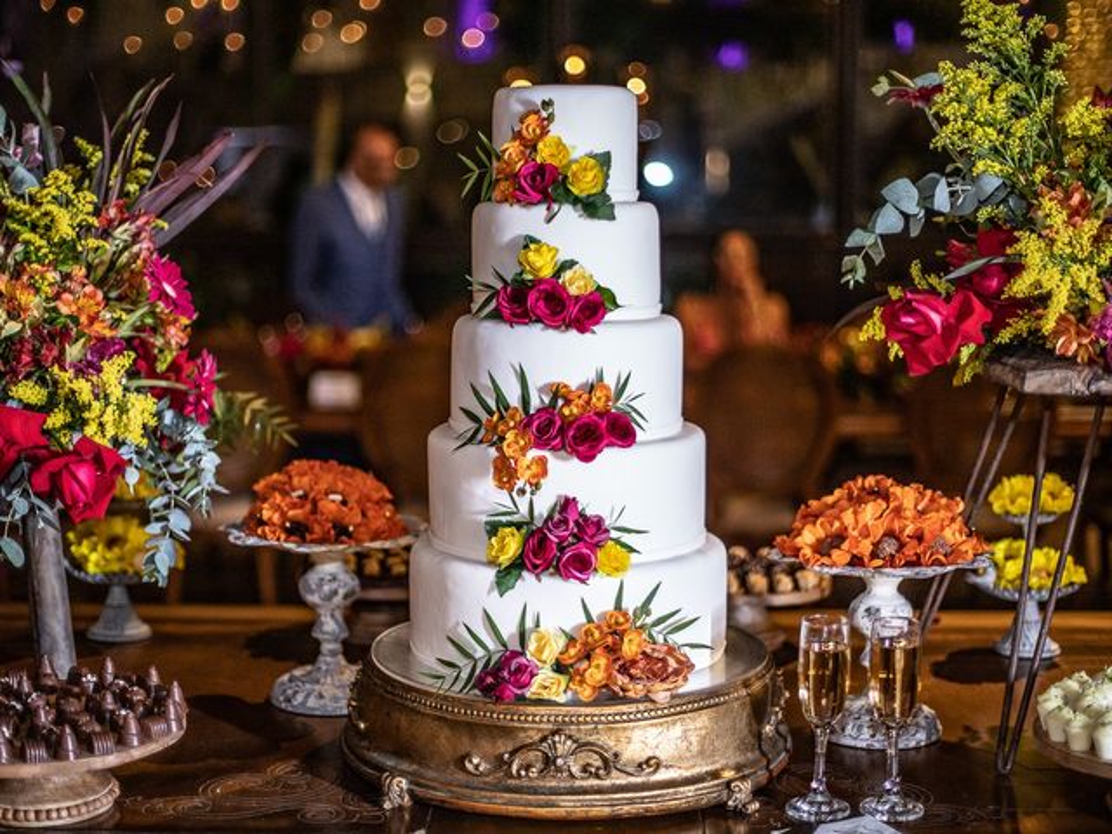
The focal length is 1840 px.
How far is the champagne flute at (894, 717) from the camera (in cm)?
284.6
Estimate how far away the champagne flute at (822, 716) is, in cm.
287.3
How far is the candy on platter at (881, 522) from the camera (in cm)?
325.2
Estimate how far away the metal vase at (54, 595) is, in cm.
338.5
